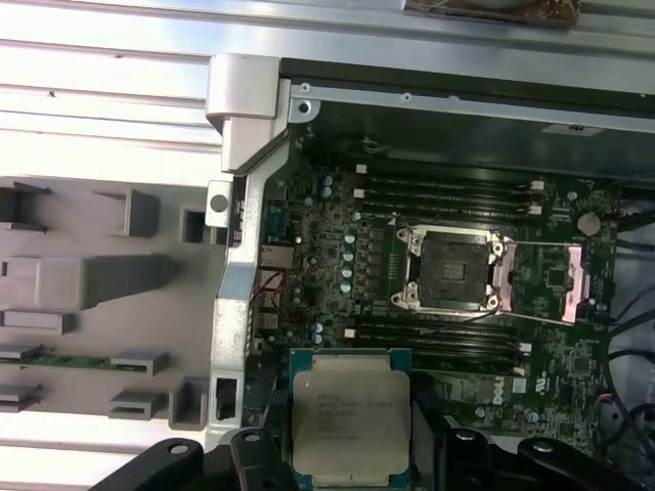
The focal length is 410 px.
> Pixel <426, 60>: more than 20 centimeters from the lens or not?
yep
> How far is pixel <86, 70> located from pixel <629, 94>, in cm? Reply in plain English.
Straight-line distance, pixel <86, 70> to pixel <629, 94>: 41.1 centimeters.
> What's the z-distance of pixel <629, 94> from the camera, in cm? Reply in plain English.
From the lens, pixel <629, 94> is about 19.9 centimeters away.
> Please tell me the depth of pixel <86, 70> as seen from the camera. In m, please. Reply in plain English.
The range from the camera to pixel <86, 70> is 0.362 meters.
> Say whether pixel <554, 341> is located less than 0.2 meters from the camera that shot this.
nope
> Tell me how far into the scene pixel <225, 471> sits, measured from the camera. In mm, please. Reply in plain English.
From where the picture was taken, pixel <225, 471> is about 101 millimeters away.
